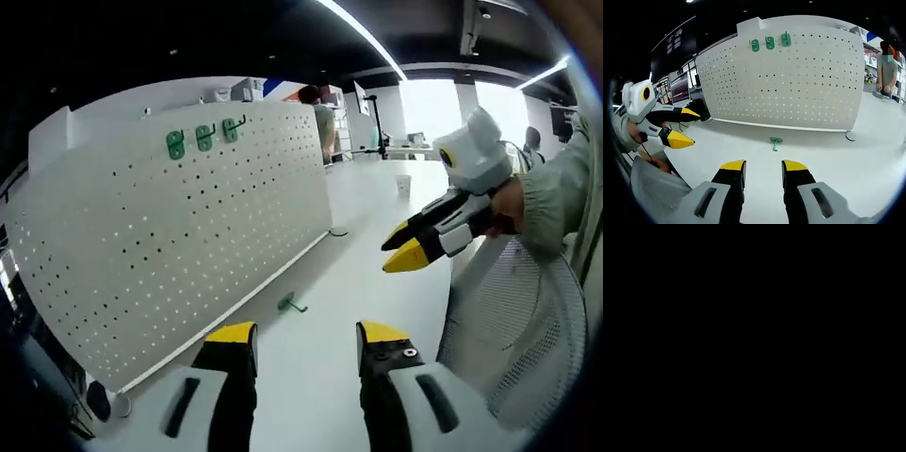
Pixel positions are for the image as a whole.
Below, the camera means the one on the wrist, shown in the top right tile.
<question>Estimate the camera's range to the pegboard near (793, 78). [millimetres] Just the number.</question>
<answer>284</answer>
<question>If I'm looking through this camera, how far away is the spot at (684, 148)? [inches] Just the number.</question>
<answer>12.8</answer>
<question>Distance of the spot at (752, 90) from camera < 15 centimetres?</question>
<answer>Nope</answer>
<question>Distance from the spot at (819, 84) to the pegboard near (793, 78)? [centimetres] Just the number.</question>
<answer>8.6</answer>
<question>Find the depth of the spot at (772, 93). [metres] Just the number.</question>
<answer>0.333</answer>
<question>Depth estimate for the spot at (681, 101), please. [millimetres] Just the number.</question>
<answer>616</answer>
